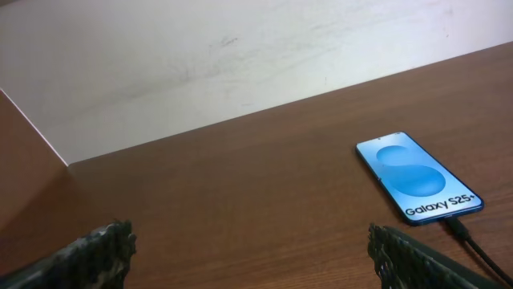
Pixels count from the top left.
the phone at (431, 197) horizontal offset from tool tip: Right: 188 mm.
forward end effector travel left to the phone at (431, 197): 155 mm.
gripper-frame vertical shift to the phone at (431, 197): Down: 100 mm.
